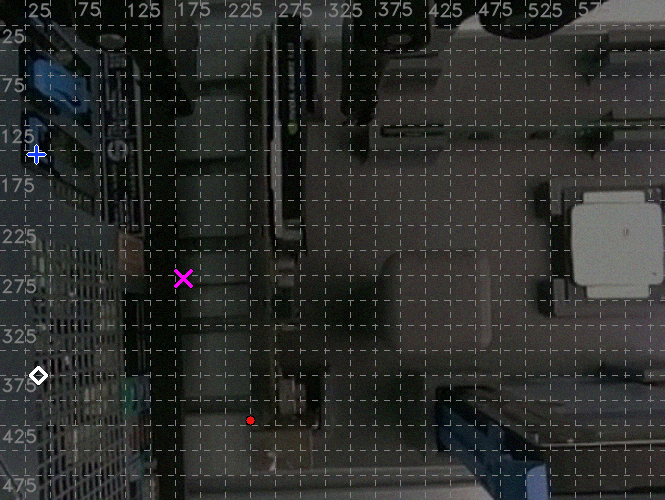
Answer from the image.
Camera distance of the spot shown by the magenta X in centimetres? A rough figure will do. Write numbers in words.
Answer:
thirty-three centimetres
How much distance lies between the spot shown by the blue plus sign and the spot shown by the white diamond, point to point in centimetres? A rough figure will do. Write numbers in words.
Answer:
six centimetres
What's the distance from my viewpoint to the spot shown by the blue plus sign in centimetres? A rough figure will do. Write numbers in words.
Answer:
nineteen centimetres
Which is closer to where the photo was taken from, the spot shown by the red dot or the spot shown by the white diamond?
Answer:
the spot shown by the white diamond
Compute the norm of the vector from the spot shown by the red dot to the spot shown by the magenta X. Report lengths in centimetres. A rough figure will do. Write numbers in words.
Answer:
eight centimetres
